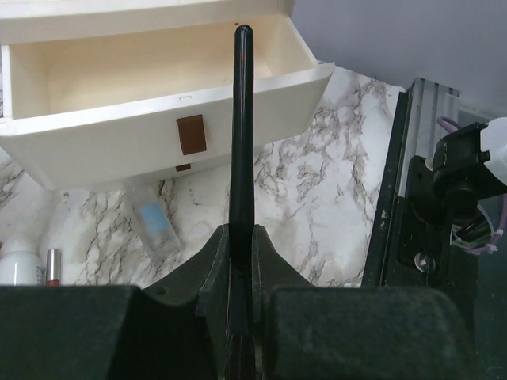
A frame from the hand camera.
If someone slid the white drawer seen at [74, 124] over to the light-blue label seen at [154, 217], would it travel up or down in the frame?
Down.
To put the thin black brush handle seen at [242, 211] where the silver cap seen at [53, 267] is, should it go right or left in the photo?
Left.
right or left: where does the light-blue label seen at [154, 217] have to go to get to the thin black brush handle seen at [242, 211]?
Right.
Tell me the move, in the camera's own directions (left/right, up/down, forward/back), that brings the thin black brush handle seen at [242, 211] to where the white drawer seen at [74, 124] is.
Left: 117 millimeters, up: 55 millimeters, forward: 71 millimeters.
